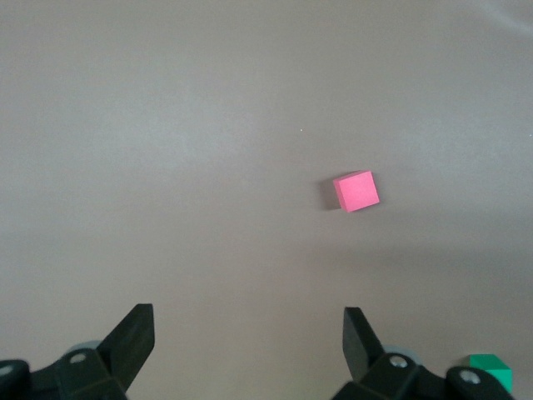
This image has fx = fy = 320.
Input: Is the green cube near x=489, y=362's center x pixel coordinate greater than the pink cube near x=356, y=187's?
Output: yes
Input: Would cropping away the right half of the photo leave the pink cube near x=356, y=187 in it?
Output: no
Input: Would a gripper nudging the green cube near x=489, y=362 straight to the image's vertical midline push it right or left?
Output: left
